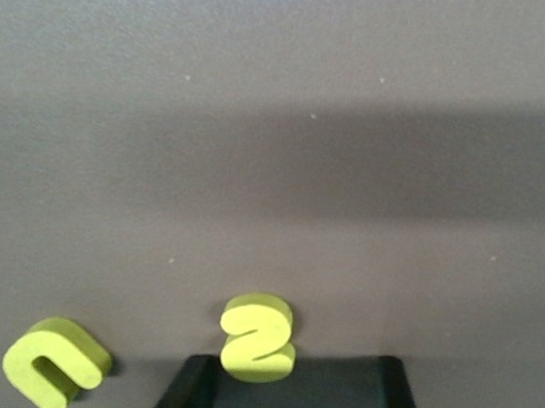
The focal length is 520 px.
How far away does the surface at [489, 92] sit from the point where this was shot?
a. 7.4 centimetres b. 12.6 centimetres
b
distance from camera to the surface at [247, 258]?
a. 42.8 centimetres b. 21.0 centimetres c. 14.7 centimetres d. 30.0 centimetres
c
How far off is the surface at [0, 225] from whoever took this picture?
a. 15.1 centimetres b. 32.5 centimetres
a
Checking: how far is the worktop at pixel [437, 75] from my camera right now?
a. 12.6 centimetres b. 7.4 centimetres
a
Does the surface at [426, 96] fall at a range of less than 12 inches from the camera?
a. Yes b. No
a
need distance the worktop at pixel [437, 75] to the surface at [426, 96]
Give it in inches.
0.2 inches
